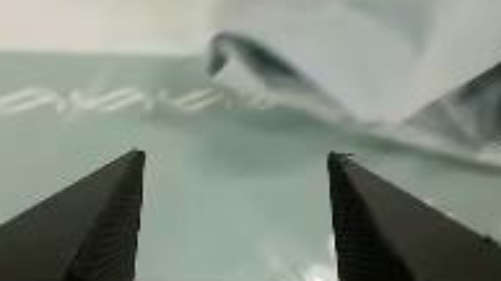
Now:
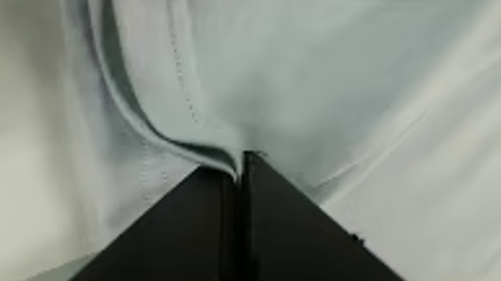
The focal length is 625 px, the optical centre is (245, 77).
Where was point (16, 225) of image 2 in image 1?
[315, 23]
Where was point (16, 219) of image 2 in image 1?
[316, 20]
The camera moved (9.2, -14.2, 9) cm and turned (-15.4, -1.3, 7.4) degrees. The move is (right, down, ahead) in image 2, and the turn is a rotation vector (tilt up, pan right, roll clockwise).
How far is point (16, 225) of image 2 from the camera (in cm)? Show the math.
Same point in image 1: (315, 23)
Lens distortion: small
Corrected for the turn = (315, 23) rotated by (15.4, 1.3, -7.4) degrees = (315, -165)
Shift in y = -165 - 225 = -390 px
Pixels from centre = -165 - 77 = -242 px
Depth = (focal length * move down - pixels from centre * move ahead) / shift = (625 * (-14.2) - (-242) * 9) / (-390) = (-8875 - (-2178)) / (-390) = -6697 / (-390) = 17.2 cm
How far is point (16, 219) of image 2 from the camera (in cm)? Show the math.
Same point in image 1: (316, 20)
Lens distortion: small
Corrected for the turn = (316, 20) rotated by (15.4, 1.3, -7.4) degrees = (316, -169)
Shift in y = -169 - 219 = -388 px
Pixels from centre = -169 - 77 = -246 px
Depth = (focal length * move down - pixels from centre * move ahead) / shift = (625 * (-14.2) - (-246) * 9) / (-388) = (-8875 - (-2214)) / (-388) = -6661 / (-388) = 17.2 cm
